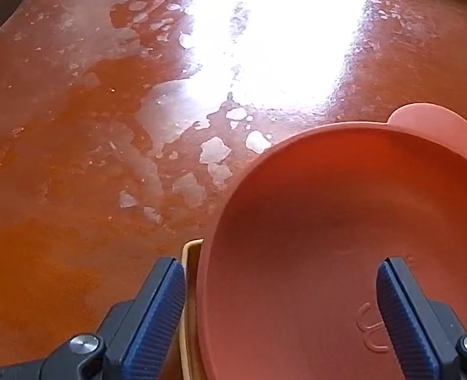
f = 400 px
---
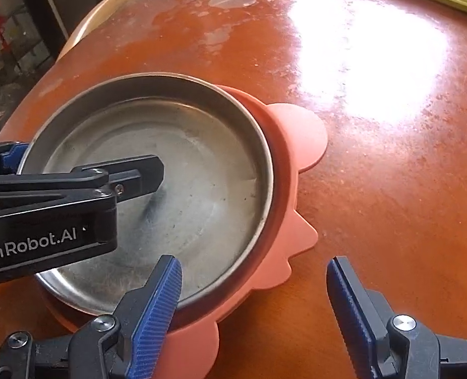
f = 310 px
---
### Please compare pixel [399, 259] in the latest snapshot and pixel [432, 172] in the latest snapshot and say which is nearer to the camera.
pixel [399, 259] in the latest snapshot

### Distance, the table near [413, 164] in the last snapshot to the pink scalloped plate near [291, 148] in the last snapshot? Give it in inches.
3.5 inches

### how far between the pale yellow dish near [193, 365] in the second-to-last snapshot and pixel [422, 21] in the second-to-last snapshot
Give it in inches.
13.5 inches

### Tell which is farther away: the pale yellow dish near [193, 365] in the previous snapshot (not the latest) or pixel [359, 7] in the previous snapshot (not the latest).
pixel [359, 7] in the previous snapshot (not the latest)

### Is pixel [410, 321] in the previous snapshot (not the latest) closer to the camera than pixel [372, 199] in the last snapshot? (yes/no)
yes

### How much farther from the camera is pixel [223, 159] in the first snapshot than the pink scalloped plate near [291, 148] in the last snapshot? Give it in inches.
1.8 inches

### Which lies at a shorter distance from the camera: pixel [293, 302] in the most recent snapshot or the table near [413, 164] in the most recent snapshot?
pixel [293, 302] in the most recent snapshot

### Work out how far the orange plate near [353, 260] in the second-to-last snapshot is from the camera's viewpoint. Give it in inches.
5.4 inches

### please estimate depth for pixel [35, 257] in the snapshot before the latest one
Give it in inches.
6.3 inches

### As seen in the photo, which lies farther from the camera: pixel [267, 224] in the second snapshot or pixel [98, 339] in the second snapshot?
pixel [267, 224] in the second snapshot

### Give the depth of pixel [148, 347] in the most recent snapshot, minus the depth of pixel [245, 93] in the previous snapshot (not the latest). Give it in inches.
-6.0 inches

